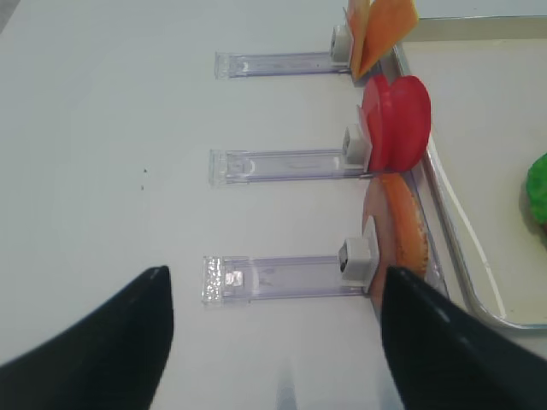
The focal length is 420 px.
Tell the distance of the fingers tips to the tray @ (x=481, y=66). Round it.
Answer: 18 inches
What lateral and vertical jog brings the TCP onto the line toward the tomato slice @ (x=411, y=102)? Round it.
Answer: Right: 4 inches / up: 0 inches
Suppose you drive the end effector forward by 4 inches. Would you still come up short of the tomato slice @ (x=411, y=102)?
Answer: Yes
